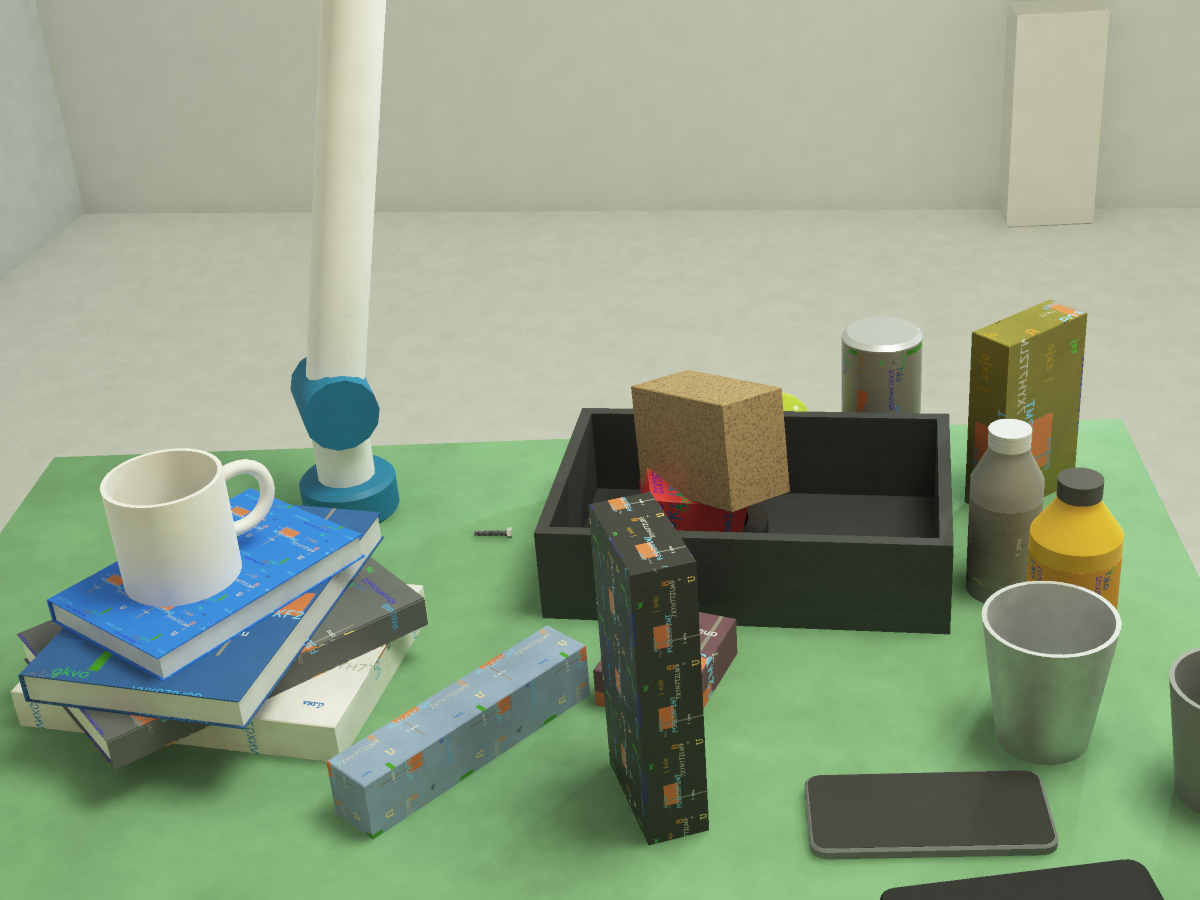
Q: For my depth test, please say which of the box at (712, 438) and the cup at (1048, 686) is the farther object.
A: box
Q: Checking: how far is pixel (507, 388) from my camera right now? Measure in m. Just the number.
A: 3.65
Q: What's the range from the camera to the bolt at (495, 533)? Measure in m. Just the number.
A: 1.34
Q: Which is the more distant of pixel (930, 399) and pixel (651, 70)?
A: pixel (651, 70)
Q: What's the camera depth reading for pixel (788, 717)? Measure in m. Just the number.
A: 1.11
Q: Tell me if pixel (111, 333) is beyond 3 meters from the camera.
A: Yes
